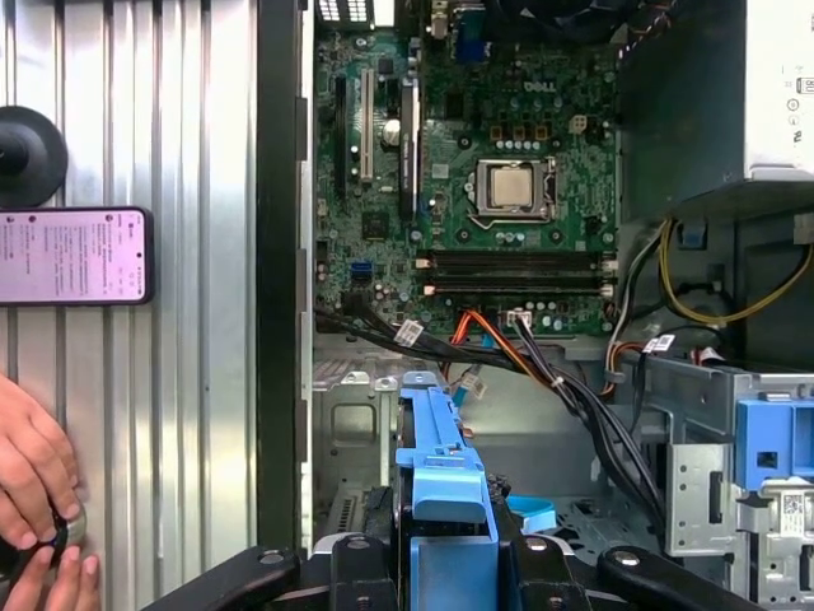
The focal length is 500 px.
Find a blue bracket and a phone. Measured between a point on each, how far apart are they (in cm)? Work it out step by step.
Blue bracket: pixel (453, 569), depth ≈ 11.8 cm
Phone: pixel (64, 255), depth ≈ 40.2 cm
Difference across the image ≈ 30.7 cm
Depth difference = 40.2 - 11.8 = 28.4 cm
Distance = √(difference across the image² + depth difference²) = √(30.7² + 28.4²) = 41.8 cm
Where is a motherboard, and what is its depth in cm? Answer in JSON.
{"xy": [467, 196], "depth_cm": 40.5}
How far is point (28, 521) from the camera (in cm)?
37.2
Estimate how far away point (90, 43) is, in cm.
41.2
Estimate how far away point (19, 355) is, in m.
0.413
